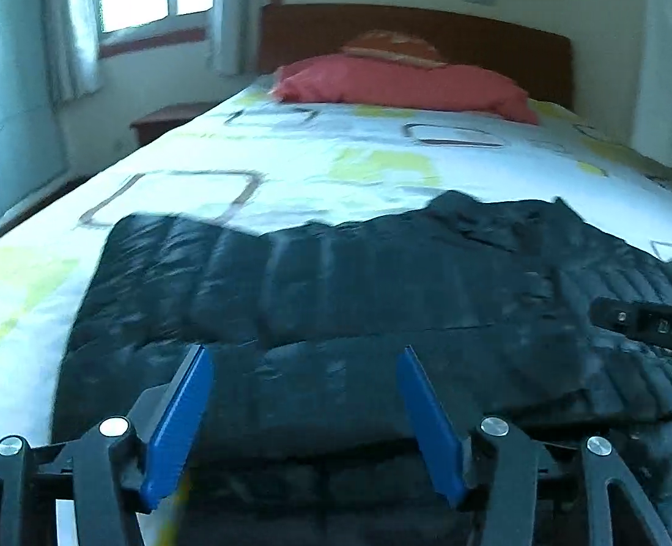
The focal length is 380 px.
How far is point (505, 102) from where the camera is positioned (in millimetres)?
1043

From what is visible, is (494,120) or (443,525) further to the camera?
(494,120)

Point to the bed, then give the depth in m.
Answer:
(1, 317), 0.249 m

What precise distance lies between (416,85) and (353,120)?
366 millimetres

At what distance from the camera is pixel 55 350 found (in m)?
0.230

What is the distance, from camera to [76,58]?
53.70 inches

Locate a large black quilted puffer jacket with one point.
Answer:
(368, 293)

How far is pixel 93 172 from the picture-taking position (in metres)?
1.841

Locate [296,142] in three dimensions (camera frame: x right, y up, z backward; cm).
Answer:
(-7.2, 24.9, -69.3)

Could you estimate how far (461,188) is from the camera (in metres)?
0.522

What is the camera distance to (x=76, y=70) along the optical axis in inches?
55.02

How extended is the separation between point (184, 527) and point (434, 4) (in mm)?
1830

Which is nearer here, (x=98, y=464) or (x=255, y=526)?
(x=98, y=464)

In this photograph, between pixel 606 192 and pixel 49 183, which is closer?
pixel 606 192

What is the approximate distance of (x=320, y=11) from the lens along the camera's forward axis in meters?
1.336

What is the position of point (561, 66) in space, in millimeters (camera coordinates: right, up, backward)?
(1049, 919, -1325)

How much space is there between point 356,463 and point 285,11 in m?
1.703

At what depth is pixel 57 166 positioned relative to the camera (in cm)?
170.1

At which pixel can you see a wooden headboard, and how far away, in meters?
[429, 30], 1.335 meters

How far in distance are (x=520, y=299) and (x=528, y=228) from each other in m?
0.141
